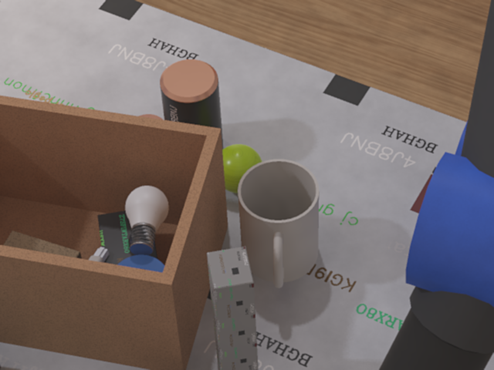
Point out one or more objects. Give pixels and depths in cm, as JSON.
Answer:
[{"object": "box", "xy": [233, 309], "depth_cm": 127.0}]

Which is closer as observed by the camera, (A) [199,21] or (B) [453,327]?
(B) [453,327]

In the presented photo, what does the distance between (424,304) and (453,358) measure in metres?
0.042

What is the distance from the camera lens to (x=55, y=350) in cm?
142.3

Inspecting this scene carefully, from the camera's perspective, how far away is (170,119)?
4.992ft

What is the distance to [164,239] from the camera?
1511 millimetres

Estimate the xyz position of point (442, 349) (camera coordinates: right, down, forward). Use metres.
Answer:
(0.135, 0.113, 0.920)

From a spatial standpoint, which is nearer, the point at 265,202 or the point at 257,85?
the point at 265,202

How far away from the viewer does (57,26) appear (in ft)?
5.687

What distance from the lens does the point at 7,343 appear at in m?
1.435

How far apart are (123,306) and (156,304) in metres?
0.038

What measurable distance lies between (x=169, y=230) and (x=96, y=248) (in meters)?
0.084

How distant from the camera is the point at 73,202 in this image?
1535 millimetres

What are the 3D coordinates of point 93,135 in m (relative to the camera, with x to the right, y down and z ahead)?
(-0.164, -0.053, 1.428)

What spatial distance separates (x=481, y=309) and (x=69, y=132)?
2.149 ft

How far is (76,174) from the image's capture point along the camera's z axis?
58.69 inches

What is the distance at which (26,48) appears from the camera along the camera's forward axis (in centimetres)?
171.0

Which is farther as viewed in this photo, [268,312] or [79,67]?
[79,67]
